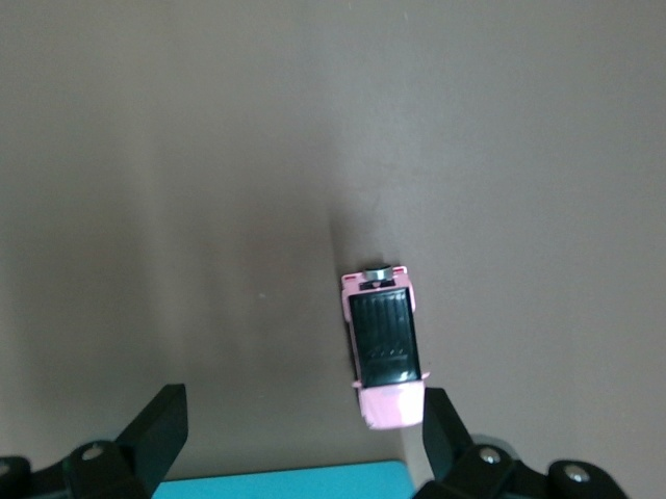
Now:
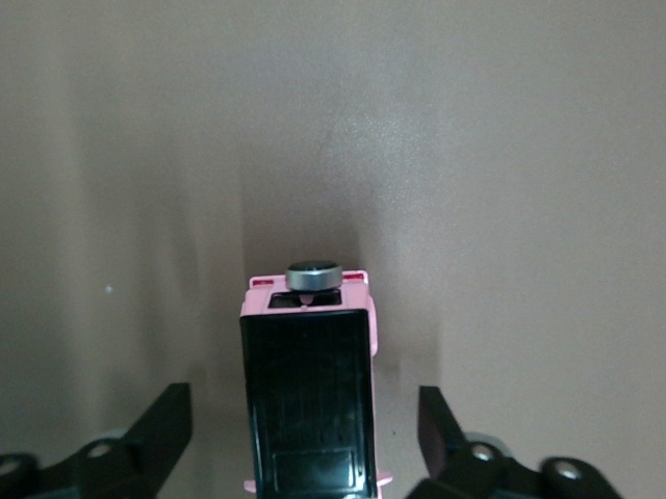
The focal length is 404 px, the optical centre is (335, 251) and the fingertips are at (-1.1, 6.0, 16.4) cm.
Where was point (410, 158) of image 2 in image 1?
[425, 205]
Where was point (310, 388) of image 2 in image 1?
[385, 327]
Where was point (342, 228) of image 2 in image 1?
[390, 249]
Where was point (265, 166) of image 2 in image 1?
[342, 218]
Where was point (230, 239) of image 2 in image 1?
[327, 257]
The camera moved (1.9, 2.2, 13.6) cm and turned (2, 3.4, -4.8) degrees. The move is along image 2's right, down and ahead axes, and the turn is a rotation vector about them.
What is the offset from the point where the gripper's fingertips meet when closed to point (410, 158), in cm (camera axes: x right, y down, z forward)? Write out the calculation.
In image 1: (425, 205)
Lens distortion: small
Without the rotation = (425, 205) rotated by (-2, -3.4, 4.8) degrees = (403, 226)
Shift in y = 226 - 158 = 68 px
Pixels from centre = 226 - 251 = -25 px
Depth = (focal length * move down - pixels from centre * move ahead) / shift = (404 * 2.2 - (-25) * 13.6) / 68 = (888.8 - (-340)) / 68 = 1228.8 / 68 = 18.1 cm
Right of the camera = (x - centre x) * depth / focal length = (410 - 335) * 18.1 / 404 = 3.4 cm
Down from the camera = (y - centre y) * depth / focal length = (158 - 251) * 18.1 / 404 = -4.2 cm
From the fingertips = (right, down, depth) - fingertips = (3.4, -4.2, 18.1) - (-1.1, 6.0, 16.4) = (4.5, -10.2, 1.7) cm
Between the fingers? no
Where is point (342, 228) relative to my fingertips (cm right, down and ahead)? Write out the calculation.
In image 1: (390, 249)
Lens distortion: small
Without the rotation = (390, 249) rotated by (-2, -3.4, 4.8) degrees = (365, 267)
Shift in y = 267 - 228 = 39 px
Pixels from centre = 267 - 251 = 16 px
Depth = (focal length * move down - pixels from centre * move ahead) / shift = (404 * 2.2 - 16 * 13.6) / 39 = (888.8 - 217.6) / 39 = 671.2 / 39 = 17.2 cm
Right of the camera = (x - centre x) * depth / focal length = (342 - 335) * 17.2 / 404 = 0.3 cm
Down from the camera = (y - centre y) * depth / focal length = (228 - 251) * 17.2 / 404 = -1.0 cm
From the fingertips = (right, down, depth) - fingertips = (0.3, -1.0, 17.2) - (-1.1, 6.0, 16.4) = (1.4, -7.0, 0.8) cm
Between the fingers? no
